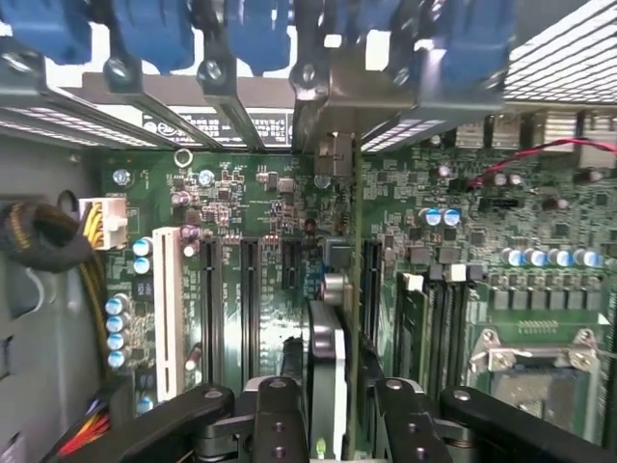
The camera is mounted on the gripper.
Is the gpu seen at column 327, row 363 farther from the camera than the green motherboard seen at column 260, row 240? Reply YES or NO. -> NO
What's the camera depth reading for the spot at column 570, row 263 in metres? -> 0.198 m
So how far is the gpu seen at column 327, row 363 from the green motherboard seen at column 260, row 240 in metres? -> 0.092 m
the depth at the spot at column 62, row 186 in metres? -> 0.166 m
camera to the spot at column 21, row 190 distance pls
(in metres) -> 0.142 m
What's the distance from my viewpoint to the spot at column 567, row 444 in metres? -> 0.079 m
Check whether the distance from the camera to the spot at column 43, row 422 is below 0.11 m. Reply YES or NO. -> NO
